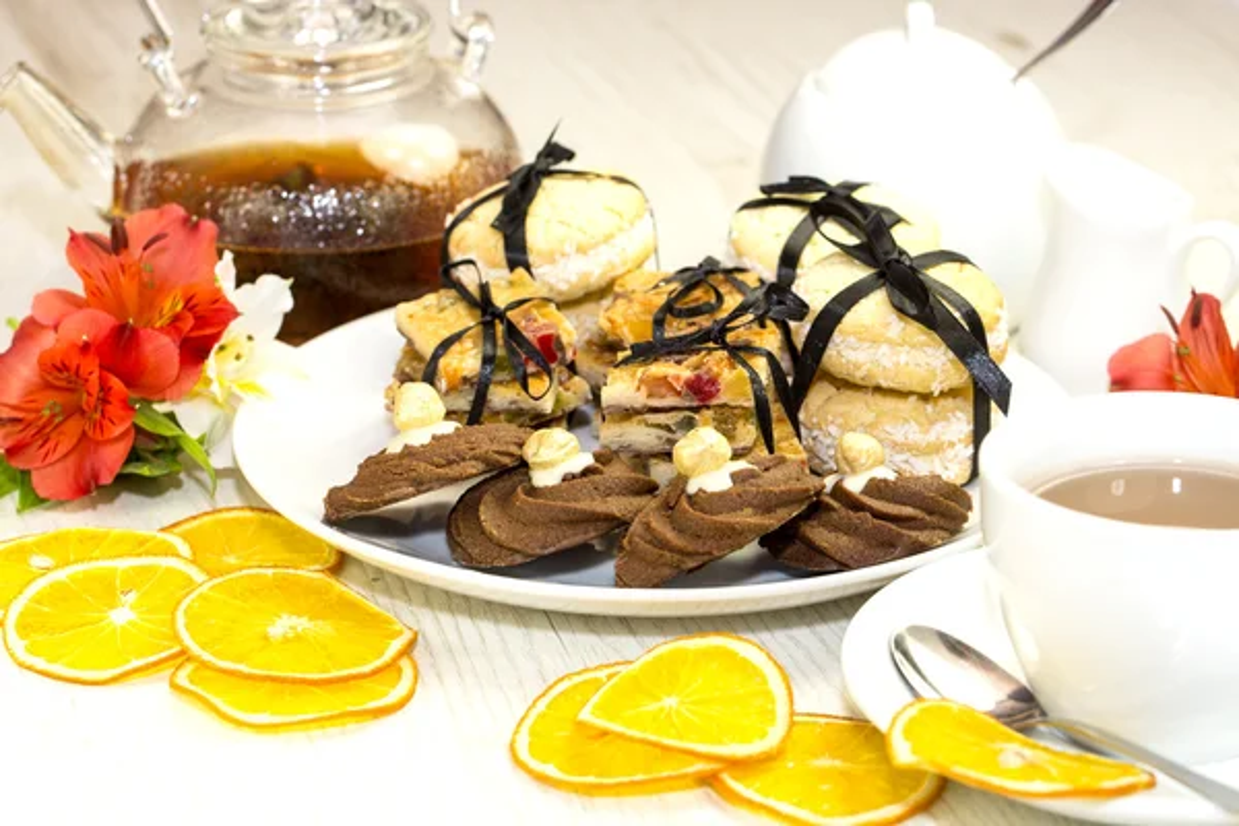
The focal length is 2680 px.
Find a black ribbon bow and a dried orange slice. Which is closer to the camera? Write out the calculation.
Black ribbon bow: at (911, 306), depth: about 76.3 cm
Dried orange slice: at (1000, 756), depth: about 62.2 cm
Depths: 62.2 < 76.3
Answer: dried orange slice
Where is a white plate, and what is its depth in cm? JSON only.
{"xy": [575, 579], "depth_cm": 73.2}
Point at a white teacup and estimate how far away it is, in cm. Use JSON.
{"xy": [1118, 575], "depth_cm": 62.2}
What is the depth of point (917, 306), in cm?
76.2
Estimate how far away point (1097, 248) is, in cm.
85.2
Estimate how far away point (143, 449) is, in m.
0.81
